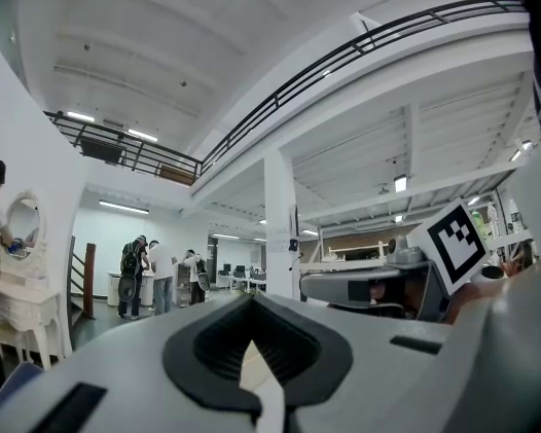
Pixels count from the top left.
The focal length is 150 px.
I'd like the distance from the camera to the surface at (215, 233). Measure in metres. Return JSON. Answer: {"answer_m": 5.229}
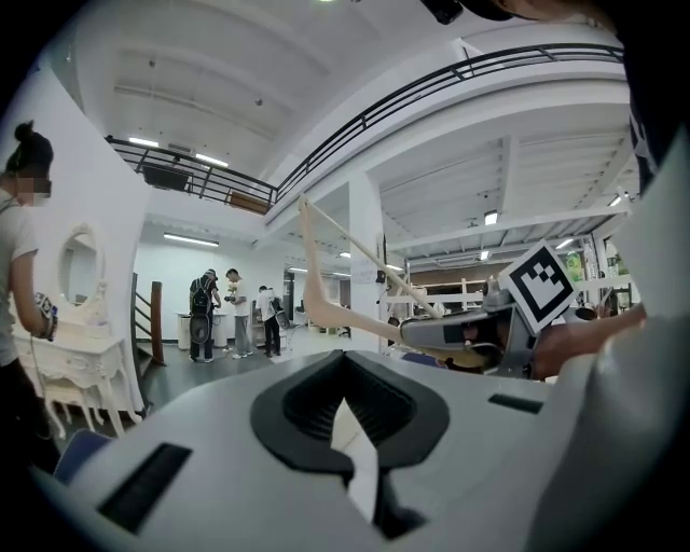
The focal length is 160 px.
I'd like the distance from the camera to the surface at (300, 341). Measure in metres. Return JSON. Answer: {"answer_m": 4.842}
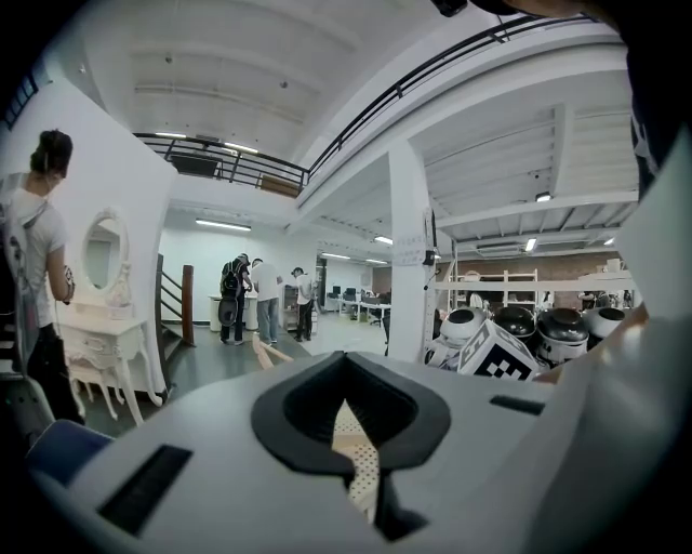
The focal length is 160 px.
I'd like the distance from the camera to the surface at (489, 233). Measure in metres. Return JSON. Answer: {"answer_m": 1.087}
